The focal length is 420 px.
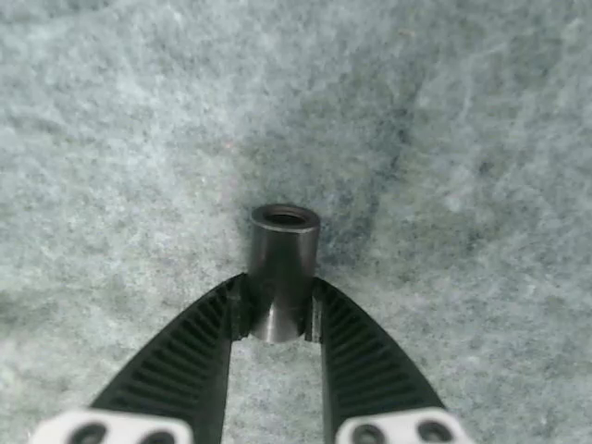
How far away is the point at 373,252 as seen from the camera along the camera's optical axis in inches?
4.81

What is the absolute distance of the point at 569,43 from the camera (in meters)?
0.101

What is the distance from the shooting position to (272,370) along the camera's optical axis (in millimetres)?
139

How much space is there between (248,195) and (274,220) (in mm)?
12

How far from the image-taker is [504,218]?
4.59 inches

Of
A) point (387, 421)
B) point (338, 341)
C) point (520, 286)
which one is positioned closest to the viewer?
point (387, 421)

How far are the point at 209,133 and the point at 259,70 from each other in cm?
2.1

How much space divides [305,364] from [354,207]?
5.6 cm

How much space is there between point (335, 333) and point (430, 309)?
0.039 m

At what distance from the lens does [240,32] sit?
0.342 feet

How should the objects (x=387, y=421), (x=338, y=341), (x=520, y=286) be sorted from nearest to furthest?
(x=387, y=421)
(x=338, y=341)
(x=520, y=286)

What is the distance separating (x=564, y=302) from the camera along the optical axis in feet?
0.408

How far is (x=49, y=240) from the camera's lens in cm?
12.6

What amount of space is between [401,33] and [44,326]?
13.9 centimetres

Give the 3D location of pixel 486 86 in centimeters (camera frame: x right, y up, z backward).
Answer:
(4.6, 3.4, -10.5)

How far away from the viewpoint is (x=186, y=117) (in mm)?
112

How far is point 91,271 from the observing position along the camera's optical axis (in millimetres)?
129

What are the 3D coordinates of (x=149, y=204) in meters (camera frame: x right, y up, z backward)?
(-0.045, 0.005, -0.121)

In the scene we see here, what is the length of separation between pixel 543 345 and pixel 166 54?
138mm

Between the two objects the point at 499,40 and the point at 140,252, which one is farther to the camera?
the point at 140,252

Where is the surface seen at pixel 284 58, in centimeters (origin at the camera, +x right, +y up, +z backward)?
(-0.5, 4.1, -10.6)

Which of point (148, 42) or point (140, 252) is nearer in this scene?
point (148, 42)

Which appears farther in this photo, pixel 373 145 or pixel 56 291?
pixel 56 291
